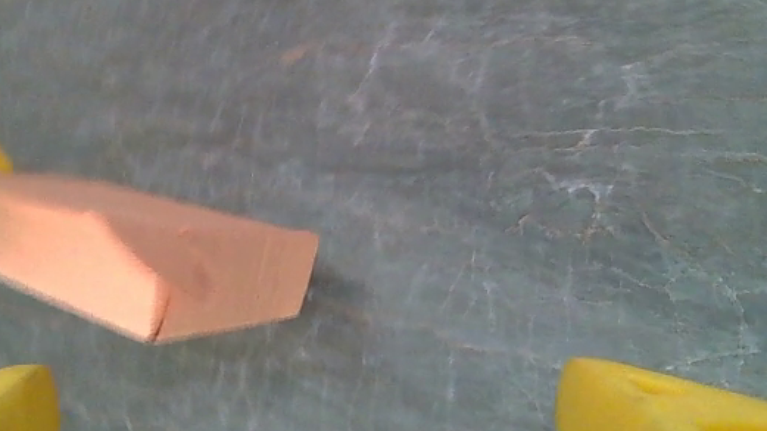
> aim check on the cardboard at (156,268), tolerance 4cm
Nope.
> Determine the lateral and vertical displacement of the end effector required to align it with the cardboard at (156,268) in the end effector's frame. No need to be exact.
Left 5cm, down 4cm.
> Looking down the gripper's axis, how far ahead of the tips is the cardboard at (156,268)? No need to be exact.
Approximately 9cm.
